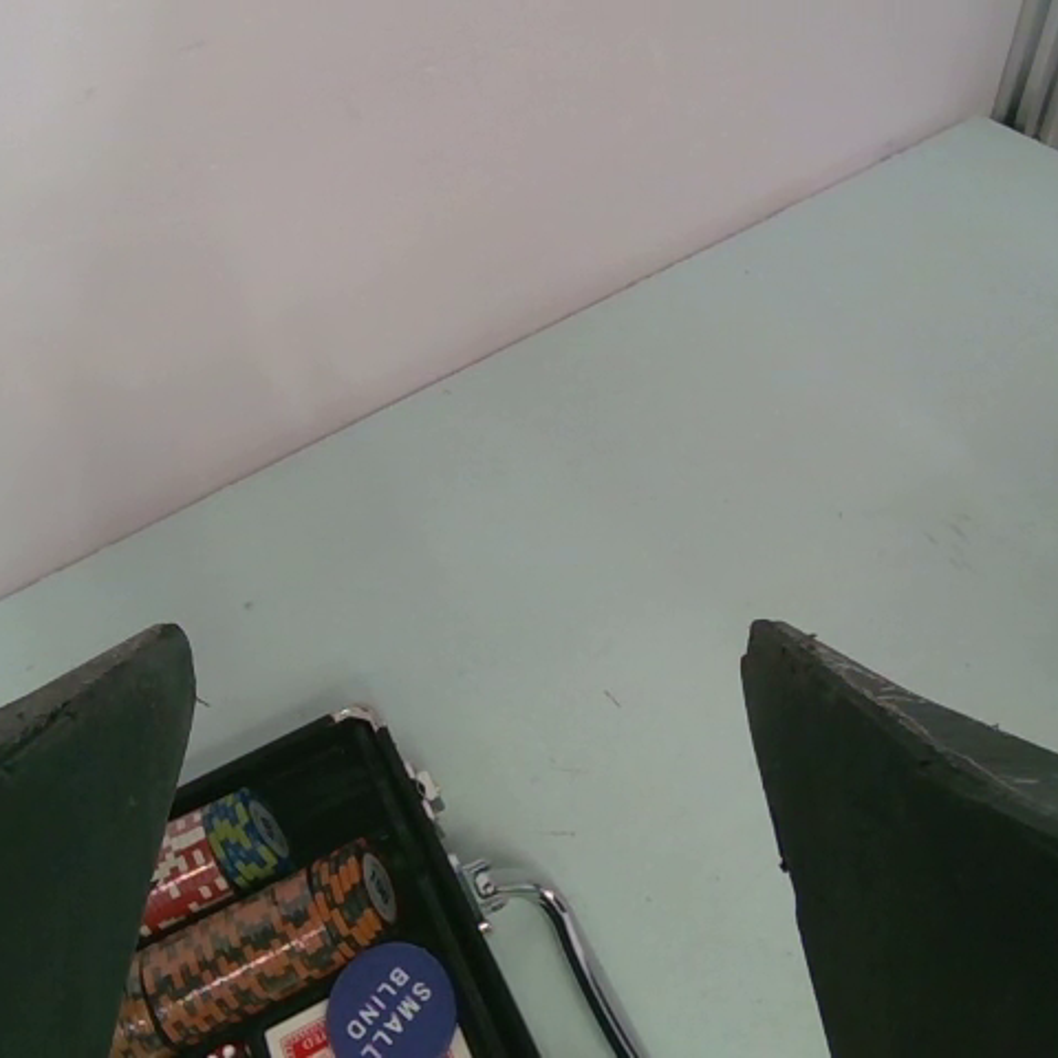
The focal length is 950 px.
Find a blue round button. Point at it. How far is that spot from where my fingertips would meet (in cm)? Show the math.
Where the fingertips would meet: pixel (466, 645), depth ≈ 14.9 cm
Blue round button: pixel (391, 1001), depth ≈ 33.9 cm
Ahead = object depth - fingertip depth = 33.9 - 14.9 = 19.0 cm
Right of the fingertips ≈ -2.9 cm
Down from the fingertips ≈ 15.1 cm
Straight-line distance = √(ahead² + right² + down²) = √(19.0² + (-2.9)² + 15.1²) = 24.4 cm
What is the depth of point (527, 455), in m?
0.53
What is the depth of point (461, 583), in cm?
48.6
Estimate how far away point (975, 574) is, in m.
0.44
